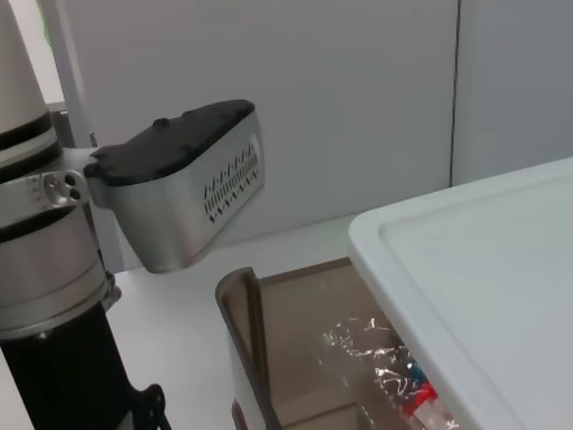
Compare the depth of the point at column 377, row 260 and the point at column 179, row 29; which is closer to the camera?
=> The point at column 377, row 260.
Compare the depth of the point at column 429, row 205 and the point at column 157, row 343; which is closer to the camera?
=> The point at column 429, row 205.
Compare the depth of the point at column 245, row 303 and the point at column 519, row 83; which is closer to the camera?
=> The point at column 245, row 303.
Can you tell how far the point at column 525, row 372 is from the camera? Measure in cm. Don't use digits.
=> Thirty-seven centimetres.
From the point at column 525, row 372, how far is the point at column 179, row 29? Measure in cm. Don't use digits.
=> Fifty-one centimetres.
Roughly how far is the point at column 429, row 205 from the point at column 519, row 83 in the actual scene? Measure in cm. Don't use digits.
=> Forty-one centimetres.
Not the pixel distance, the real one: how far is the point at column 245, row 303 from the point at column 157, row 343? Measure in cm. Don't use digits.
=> Thirty-two centimetres.
